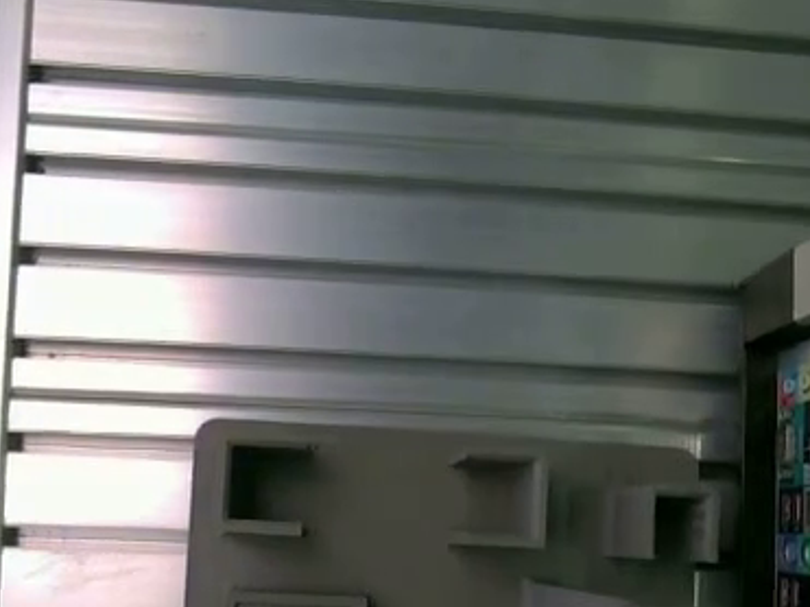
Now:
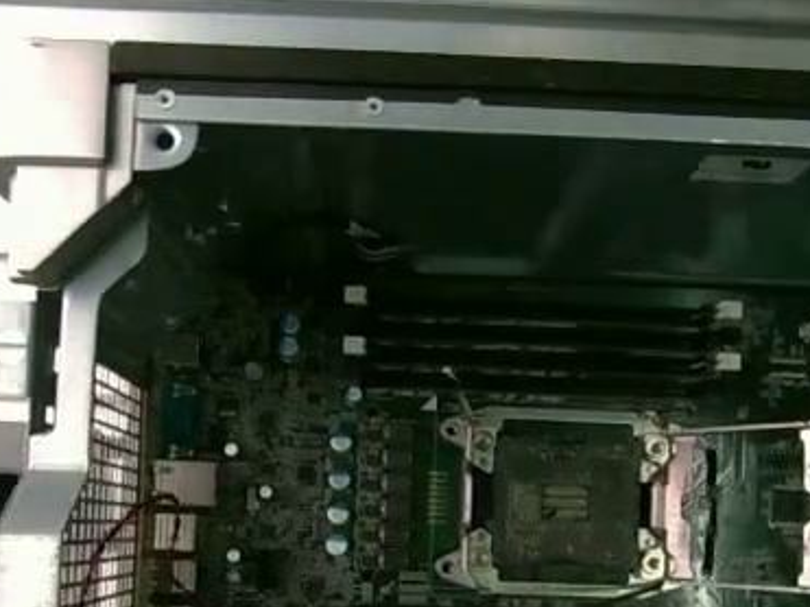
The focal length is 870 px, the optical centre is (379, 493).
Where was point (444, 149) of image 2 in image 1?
out of view
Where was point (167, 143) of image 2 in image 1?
out of view
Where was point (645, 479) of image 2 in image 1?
out of view
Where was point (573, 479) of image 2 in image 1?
out of view
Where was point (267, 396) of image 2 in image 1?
out of view
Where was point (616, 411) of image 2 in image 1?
out of view
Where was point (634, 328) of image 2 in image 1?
out of view
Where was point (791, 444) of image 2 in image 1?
out of view
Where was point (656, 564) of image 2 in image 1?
out of view
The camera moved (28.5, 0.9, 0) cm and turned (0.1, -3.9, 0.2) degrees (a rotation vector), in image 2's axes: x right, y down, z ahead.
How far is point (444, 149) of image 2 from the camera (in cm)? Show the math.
Same point in image 1: out of view, so can't triangulate
Depth ≈ 22.2 cm
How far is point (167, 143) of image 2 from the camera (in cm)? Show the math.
Same point in image 1: out of view, so can't triangulate
Depth ≈ 20.9 cm
